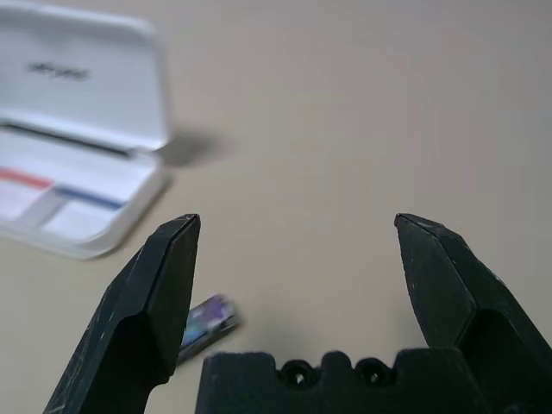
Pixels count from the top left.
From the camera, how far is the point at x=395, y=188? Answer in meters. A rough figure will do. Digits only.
0.24
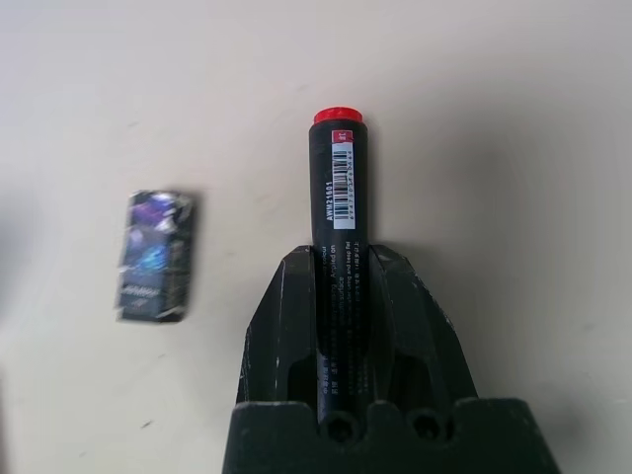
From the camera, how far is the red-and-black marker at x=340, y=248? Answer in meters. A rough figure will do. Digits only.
0.11
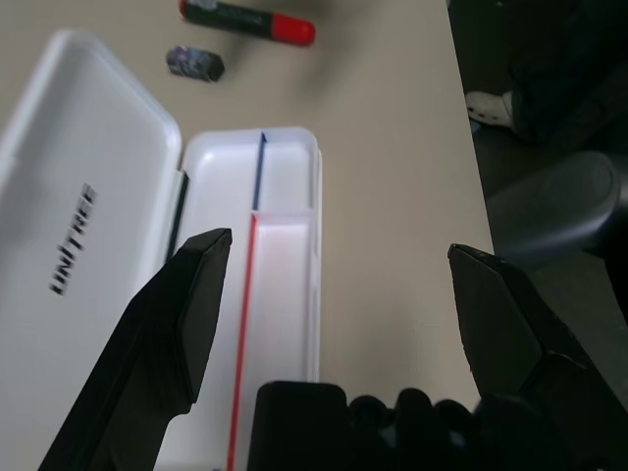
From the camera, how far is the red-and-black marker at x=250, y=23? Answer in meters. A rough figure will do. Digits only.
0.30
